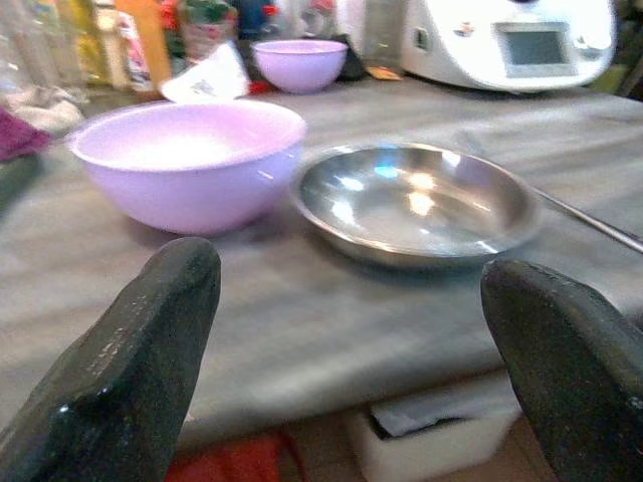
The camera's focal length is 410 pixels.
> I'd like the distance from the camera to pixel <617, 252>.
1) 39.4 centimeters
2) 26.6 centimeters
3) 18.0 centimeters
2
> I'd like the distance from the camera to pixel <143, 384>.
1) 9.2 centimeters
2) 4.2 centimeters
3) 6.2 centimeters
3
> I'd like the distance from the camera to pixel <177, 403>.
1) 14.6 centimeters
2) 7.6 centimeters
2
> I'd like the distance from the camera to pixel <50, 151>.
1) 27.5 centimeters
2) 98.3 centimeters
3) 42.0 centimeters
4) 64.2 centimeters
3
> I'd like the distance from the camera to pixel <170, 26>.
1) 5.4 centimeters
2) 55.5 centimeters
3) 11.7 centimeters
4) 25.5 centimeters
2
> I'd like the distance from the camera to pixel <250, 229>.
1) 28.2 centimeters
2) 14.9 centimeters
1
